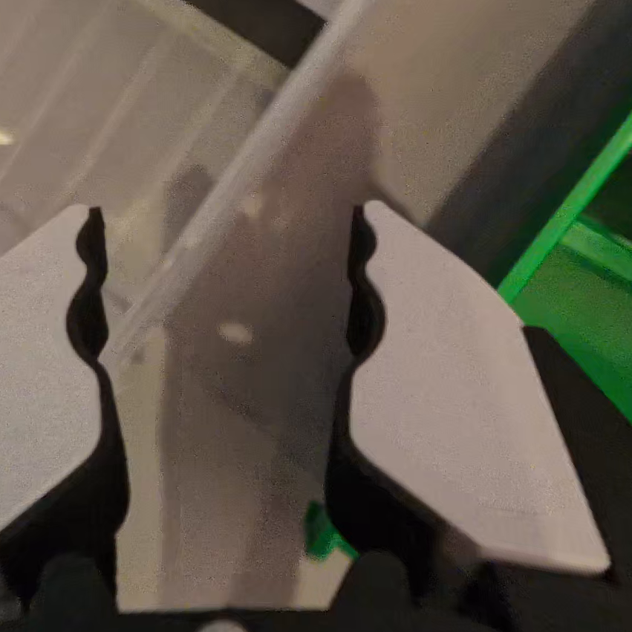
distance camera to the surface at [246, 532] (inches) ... 10.6
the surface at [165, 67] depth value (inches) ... 10.1
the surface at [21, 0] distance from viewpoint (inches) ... 10.1
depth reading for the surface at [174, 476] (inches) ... 10.6
